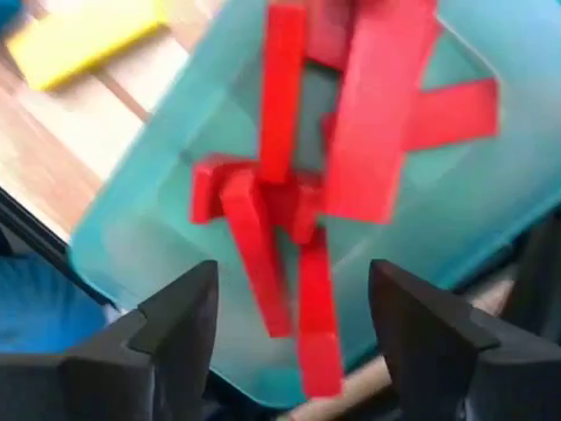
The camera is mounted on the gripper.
the thin red block at (285, 23) from fingertips, gripper axes ... 0.0 in to the left; 2.8 in up; 1.7 in forward.
the yellow block at (64, 42) alignment move from the gripper's centerline ... 4.0 in to the left; 2.7 in up.
the yellow block at (64, 42) offset from the jaw tips along pointing direction ... 4.0 in.
